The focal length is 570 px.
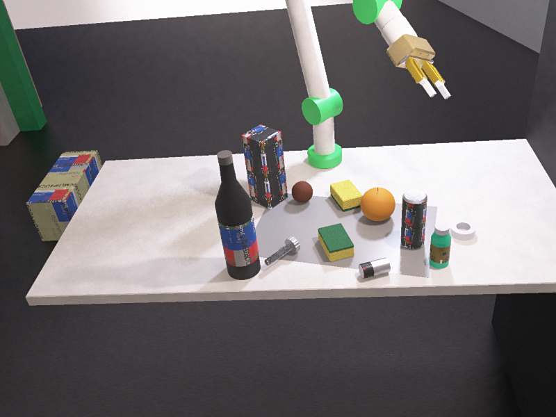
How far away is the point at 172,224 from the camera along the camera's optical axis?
1.46m

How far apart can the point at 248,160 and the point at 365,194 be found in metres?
0.30

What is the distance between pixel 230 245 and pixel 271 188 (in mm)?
279

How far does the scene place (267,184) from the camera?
4.654 feet

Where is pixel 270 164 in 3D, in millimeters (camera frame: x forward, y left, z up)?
(1401, 18, 109)

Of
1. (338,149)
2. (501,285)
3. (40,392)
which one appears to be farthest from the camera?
(40,392)

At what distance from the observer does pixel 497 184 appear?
4.794 feet

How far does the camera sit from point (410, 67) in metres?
1.19

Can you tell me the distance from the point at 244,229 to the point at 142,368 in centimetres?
112.0

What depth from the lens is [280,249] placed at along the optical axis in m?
1.29

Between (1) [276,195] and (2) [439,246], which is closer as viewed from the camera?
(2) [439,246]

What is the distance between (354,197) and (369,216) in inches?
3.17

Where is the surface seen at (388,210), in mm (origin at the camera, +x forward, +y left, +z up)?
(1342, -262, -4)

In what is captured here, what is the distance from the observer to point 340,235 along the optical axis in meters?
1.30

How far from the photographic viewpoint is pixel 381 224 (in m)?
1.37

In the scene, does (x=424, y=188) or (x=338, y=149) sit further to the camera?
(x=338, y=149)

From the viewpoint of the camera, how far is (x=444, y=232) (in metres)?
1.18

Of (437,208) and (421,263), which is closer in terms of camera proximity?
(421,263)

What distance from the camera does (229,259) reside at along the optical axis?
123.5 centimetres

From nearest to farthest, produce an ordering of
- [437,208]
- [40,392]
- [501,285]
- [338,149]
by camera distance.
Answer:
1. [501,285]
2. [437,208]
3. [338,149]
4. [40,392]

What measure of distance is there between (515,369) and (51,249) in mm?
2070

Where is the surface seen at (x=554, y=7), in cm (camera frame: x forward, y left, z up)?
(138.1, -67.5, 49.0)

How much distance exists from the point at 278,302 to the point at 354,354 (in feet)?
1.29
